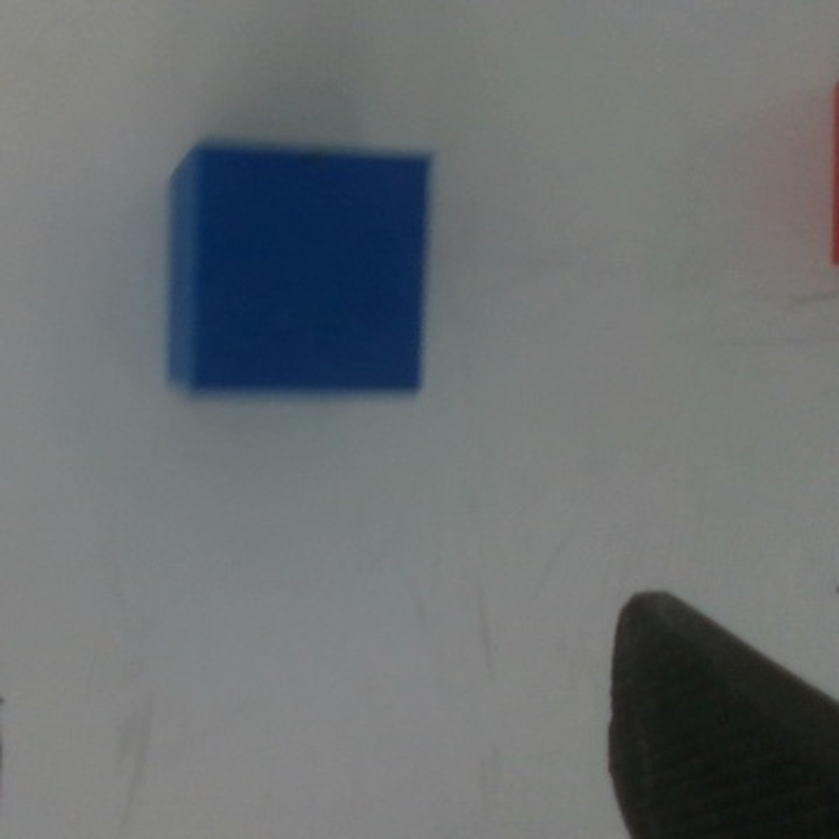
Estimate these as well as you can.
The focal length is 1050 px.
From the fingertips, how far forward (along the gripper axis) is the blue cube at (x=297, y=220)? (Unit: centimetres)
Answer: Approx. 12.8 cm.
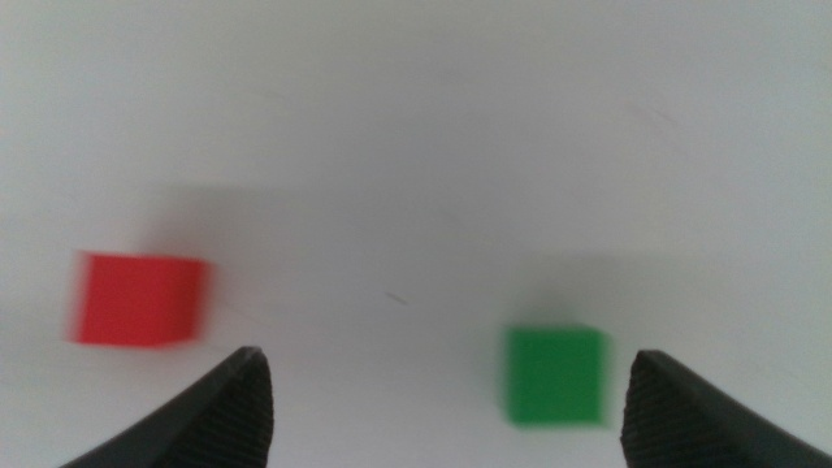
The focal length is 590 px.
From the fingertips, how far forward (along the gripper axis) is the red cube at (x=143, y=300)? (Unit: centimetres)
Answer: Approx. 15.7 cm.
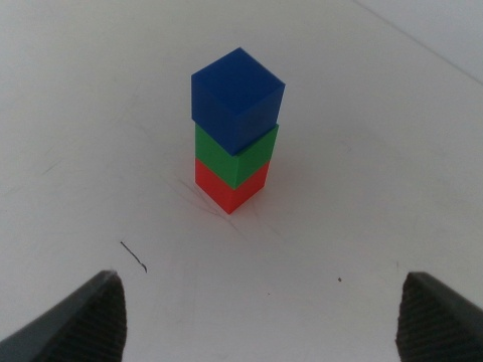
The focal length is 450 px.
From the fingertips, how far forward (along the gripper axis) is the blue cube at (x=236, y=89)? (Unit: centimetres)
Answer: Approx. 22.6 cm.
